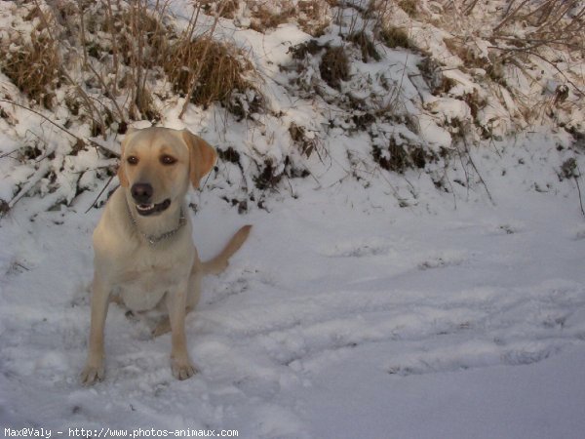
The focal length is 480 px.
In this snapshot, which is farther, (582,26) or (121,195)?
(582,26)

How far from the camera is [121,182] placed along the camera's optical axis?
2.41 metres

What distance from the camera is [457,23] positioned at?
17.8ft

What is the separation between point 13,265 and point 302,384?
199 cm

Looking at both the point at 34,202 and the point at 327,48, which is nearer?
the point at 34,202

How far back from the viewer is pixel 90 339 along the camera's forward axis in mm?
2484

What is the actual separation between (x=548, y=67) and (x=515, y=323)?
3.76 meters

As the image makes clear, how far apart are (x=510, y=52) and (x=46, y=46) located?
4.68 meters

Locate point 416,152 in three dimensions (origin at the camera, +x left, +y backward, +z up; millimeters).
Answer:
(-1190, -4566, 639)

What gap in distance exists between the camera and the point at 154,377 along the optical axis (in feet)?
8.14

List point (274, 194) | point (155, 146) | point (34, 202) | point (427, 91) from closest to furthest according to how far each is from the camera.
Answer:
point (155, 146), point (34, 202), point (274, 194), point (427, 91)

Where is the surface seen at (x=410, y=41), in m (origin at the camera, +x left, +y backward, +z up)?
(-1.30, -5.23, 1.95)

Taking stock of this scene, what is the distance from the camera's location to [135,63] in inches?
153

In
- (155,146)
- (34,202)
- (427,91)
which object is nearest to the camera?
(155,146)

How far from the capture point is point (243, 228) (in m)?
3.46

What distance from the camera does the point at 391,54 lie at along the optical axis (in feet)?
16.5

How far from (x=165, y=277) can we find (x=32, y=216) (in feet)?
4.88

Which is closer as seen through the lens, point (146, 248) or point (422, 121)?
point (146, 248)

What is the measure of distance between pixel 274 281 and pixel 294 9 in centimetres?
306

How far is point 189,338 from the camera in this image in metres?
2.79

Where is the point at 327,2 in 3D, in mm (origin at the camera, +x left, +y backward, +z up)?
(-370, -5098, 2317)

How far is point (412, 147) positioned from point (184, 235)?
275 cm

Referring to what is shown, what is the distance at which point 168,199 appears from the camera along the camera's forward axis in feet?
7.72
